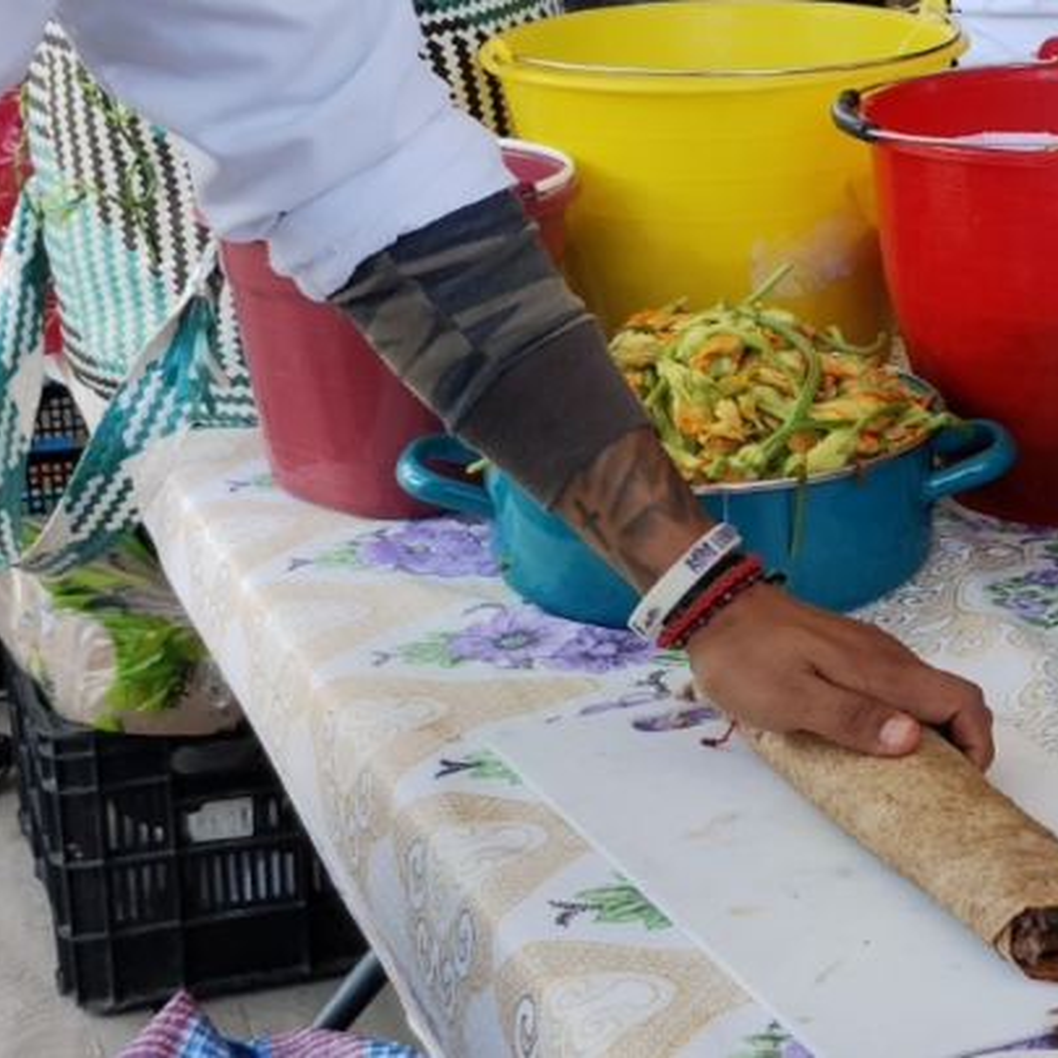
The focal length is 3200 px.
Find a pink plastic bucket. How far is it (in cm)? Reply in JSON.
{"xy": [348, 377], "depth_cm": 211.0}
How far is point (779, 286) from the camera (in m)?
2.27
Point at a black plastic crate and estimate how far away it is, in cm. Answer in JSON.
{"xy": [171, 863], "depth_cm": 271.5}
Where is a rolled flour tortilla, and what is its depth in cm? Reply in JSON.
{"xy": [980, 855], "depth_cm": 162.8}
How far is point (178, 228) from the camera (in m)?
2.32
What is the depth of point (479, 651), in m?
1.96
